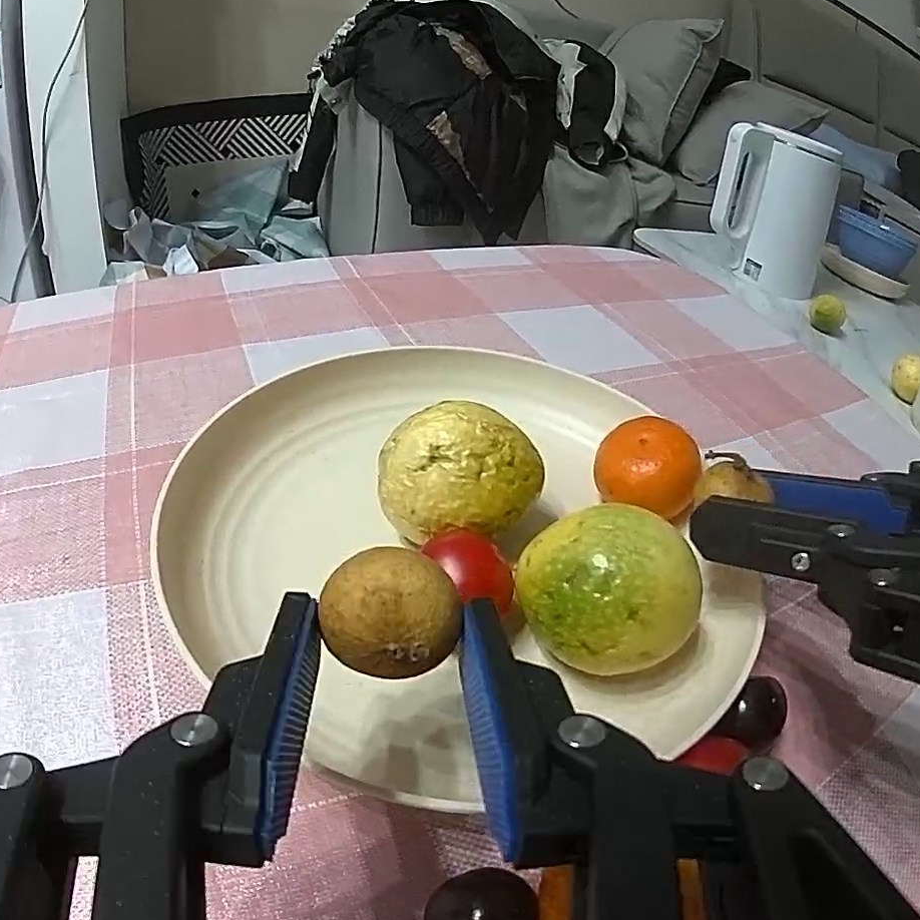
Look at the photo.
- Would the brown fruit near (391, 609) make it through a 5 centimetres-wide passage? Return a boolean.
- true
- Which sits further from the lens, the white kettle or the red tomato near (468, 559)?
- The white kettle is more distant.
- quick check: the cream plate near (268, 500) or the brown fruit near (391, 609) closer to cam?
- Going with the brown fruit.
